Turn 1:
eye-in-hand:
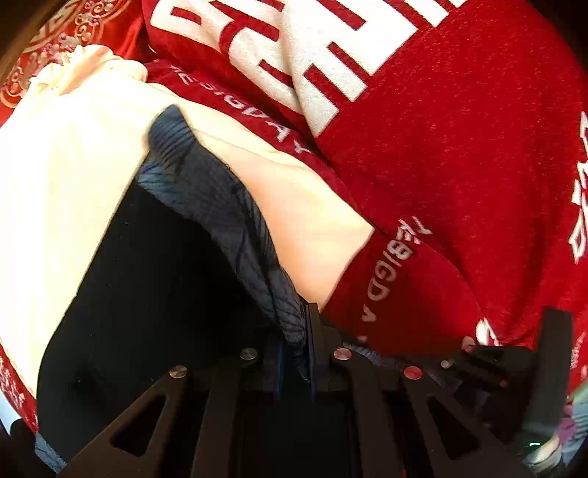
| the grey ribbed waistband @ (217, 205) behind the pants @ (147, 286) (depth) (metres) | 0.029 |
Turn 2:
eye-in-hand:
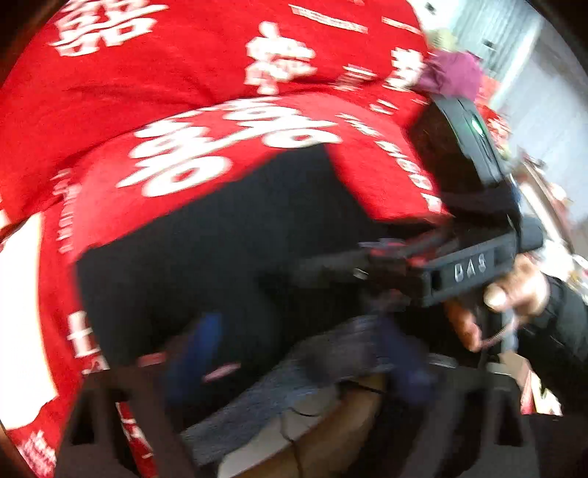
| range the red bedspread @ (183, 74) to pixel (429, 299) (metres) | 0.521 |
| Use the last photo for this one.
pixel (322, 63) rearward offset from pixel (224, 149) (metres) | 0.157 |
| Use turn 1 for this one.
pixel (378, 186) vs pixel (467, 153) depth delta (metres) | 0.080 |
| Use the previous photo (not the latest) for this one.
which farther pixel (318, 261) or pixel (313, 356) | pixel (318, 261) |
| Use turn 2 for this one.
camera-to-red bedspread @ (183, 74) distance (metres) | 0.311 |
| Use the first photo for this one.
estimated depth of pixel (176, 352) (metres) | 0.121 |
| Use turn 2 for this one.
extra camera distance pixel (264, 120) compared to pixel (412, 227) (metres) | 0.223 |
